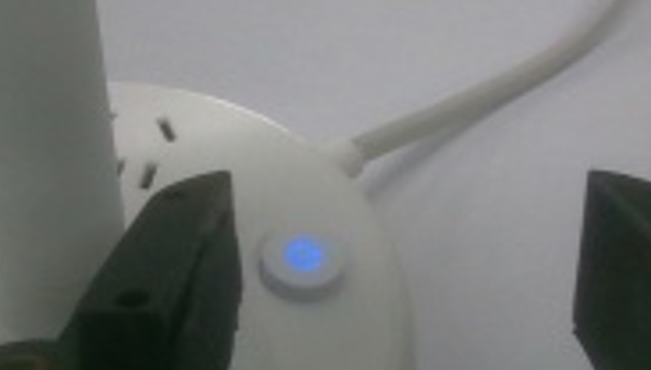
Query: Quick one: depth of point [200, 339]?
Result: approx. 7.9 centimeters
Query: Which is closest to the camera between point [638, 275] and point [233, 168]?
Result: point [638, 275]
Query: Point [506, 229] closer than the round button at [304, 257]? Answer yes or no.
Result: no
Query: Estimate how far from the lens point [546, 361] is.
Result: approx. 16.2 centimeters
